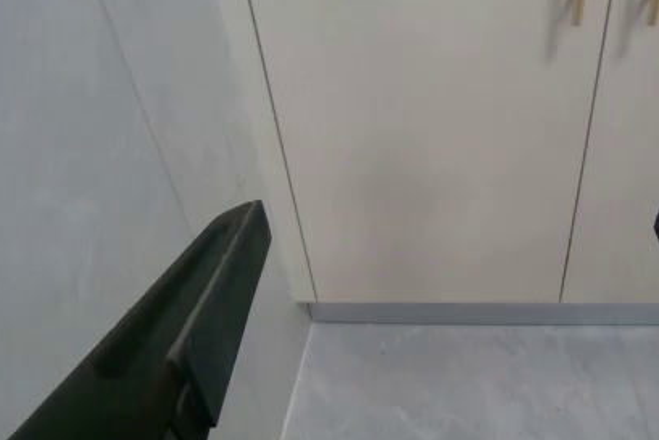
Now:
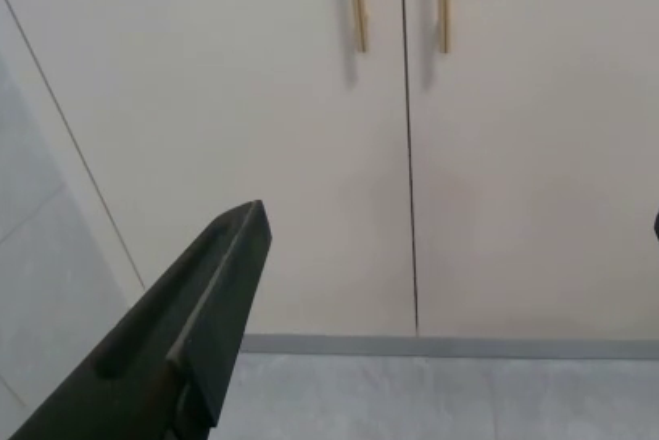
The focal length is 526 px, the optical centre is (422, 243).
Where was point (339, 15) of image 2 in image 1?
out of view
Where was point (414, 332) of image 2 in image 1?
[558, 299]
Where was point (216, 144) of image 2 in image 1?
[412, 114]
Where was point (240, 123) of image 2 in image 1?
[439, 93]
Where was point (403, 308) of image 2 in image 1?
[552, 274]
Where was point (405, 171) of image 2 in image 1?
[583, 139]
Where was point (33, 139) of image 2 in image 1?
[241, 111]
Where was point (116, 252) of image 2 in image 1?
[291, 222]
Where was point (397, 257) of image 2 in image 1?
[557, 223]
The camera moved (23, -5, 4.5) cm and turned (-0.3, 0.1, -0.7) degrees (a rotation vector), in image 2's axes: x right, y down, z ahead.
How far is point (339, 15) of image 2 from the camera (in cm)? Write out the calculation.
Same point in image 1: out of view, so can't triangulate
Depth by eye ~ 52.0 cm
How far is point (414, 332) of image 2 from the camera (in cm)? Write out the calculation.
Same point in image 1: (558, 299)
Lens distortion: small
With the camera's turn undone = (558, 299) rotated by (0.3, -0.1, 0.7) degrees = (556, 298)
Disparity in x = 556 - 414 = 142 px
Pixels from centre = 556 - 422 = 134 px
Depth = (focal length * move right - pixels from centre * move ahead) / disparity = (526 * 23 - 134 * 4.5) / 142 = (12098 - 603) / 142 = 11495 / 142 = 81.0 cm
